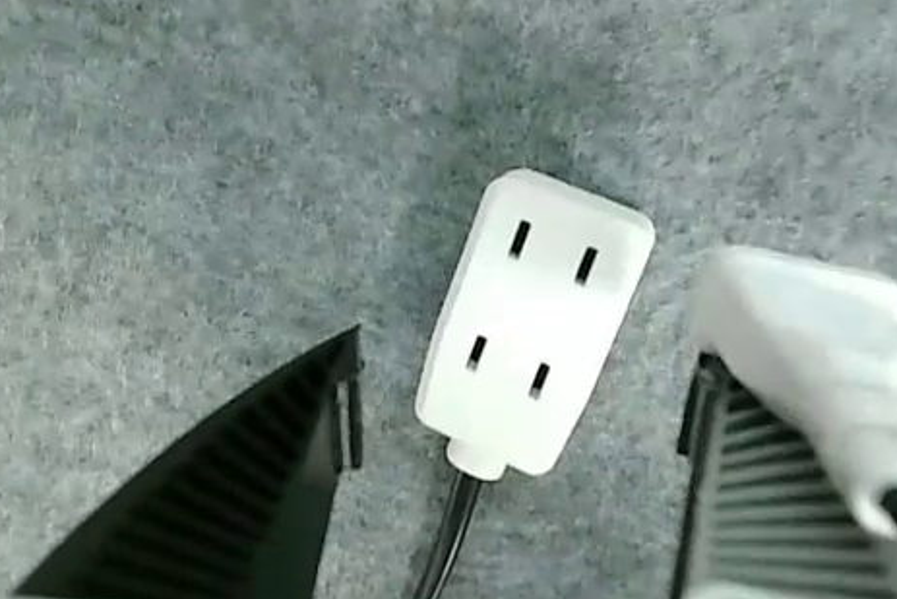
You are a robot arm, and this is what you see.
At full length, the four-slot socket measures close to 6.1 cm.
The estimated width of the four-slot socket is 3.2 cm.
